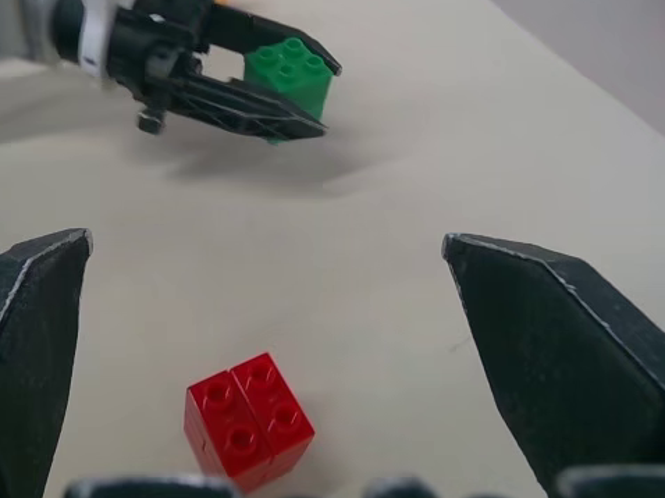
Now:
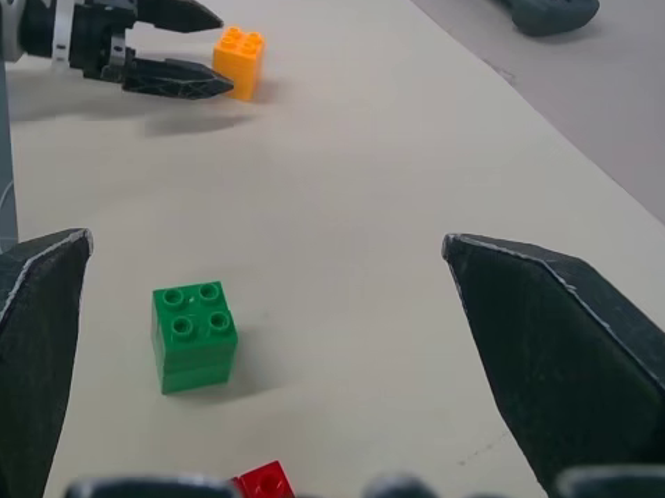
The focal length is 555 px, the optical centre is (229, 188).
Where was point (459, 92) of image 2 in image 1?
[433, 3]
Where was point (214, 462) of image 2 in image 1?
[204, 370]
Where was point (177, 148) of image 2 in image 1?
hidden
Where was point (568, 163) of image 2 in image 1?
[545, 65]
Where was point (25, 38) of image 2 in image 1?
moved
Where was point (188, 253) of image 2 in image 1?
[163, 173]
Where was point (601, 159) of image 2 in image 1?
[578, 59]
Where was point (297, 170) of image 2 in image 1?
hidden
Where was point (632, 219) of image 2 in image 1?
[611, 114]
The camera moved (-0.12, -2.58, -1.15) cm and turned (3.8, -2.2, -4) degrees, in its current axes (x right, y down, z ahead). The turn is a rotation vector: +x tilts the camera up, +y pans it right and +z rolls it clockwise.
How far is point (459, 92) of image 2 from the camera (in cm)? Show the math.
Match in image 1: (433, 3)
Lens distortion: small
With the camera's turn undone = (433, 3) rotated by (-3.8, 2.2, 4) degrees = (465, 56)
Disparity in y = 56 - 92 = -36 px
Pixels from centre = 56 - 188 = -132 px
Depth = (focal length × move down - pixels from centre × move ahead) / disparity = (555 × (-2.58) - (-132) × (-1.15)) / (-36) = (-1431.9 - 151.8) / (-36) = -1583.7 / (-36) = 44.0 cm
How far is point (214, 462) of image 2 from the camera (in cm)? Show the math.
Match in image 1: (204, 370)
Lens distortion: small
With the camera's turn undone = (204, 370) rotated by (-3.8, 2.2, 4) degrees = (211, 410)
Disparity in y = 410 - 462 = -52 px
Pixels from centre = 410 - 188 = 222 px
Depth = (focal length × move down - pixels from centre × move ahead) / disparity = (555 × (-2.58) - 222 × (-1.15)) / (-52) = (-1431.9 - (-255.3)) / (-52) = -1176.6 / (-52) = 22.6 cm
